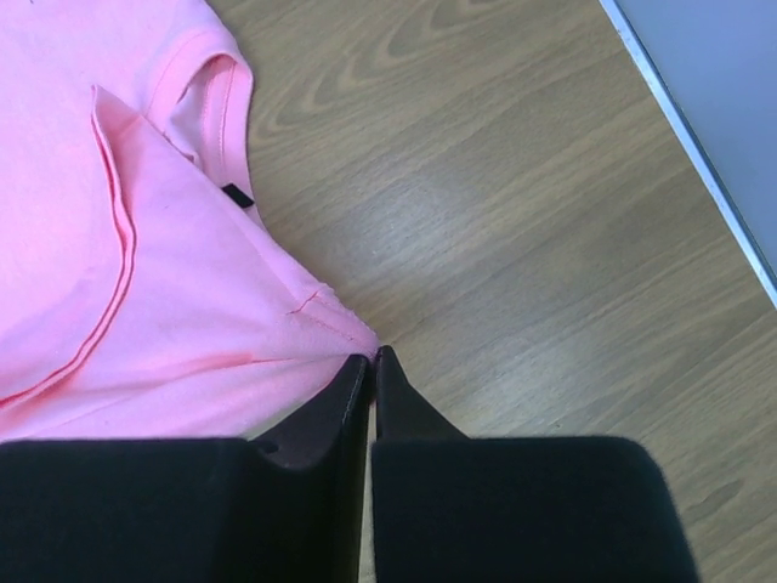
Q1. If one sentence says the pink cloth at [158, 316] is not left of centre and another says the pink cloth at [158, 316] is not right of centre, which sentence is correct, the first or the second?
A1. the second

Q2. Would you be wrong to say the small black tag at [240, 199] is in neither the centre nor the left of the picture?
A2. yes

